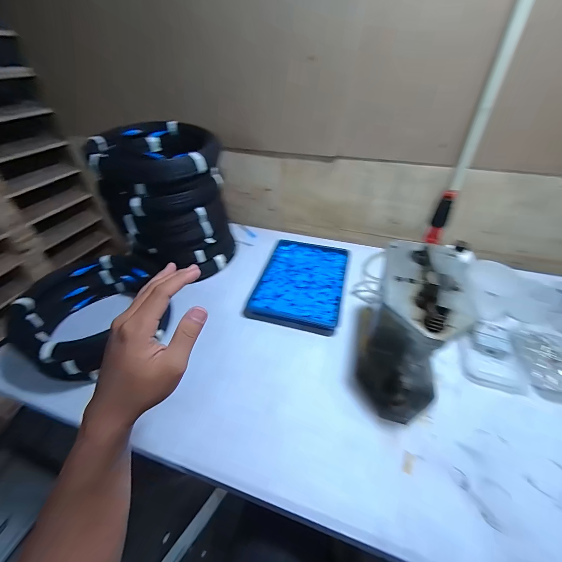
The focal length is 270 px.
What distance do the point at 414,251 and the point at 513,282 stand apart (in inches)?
13.15

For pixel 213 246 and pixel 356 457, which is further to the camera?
pixel 213 246

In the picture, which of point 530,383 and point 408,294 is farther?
point 530,383

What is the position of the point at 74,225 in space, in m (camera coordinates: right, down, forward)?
(-1.019, -0.274, 1.311)

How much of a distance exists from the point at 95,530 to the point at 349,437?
1.260 feet

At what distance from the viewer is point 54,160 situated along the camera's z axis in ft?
3.739

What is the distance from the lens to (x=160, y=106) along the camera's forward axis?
1079 mm

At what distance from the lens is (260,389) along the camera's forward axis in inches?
21.41

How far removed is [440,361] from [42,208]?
62.17 inches

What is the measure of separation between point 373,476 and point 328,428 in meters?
0.100

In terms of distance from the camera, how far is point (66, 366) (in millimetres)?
493

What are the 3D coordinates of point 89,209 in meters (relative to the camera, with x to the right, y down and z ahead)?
(-0.974, -0.366, 1.358)

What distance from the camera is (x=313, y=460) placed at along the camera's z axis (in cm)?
47.7

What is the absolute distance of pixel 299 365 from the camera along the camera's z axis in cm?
58.6

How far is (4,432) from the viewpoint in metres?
1.101

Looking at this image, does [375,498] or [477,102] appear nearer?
[375,498]

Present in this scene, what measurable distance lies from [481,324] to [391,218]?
0.484 metres

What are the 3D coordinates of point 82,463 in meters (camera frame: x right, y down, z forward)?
(-0.179, 0.165, 0.240)

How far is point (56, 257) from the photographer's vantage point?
4.249 ft

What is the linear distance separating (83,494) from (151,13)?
4.463 feet

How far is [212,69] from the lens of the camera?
1.210 metres

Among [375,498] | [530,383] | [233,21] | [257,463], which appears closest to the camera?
[375,498]

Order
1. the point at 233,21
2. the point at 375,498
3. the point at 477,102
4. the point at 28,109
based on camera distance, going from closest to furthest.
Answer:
the point at 375,498 → the point at 477,102 → the point at 28,109 → the point at 233,21
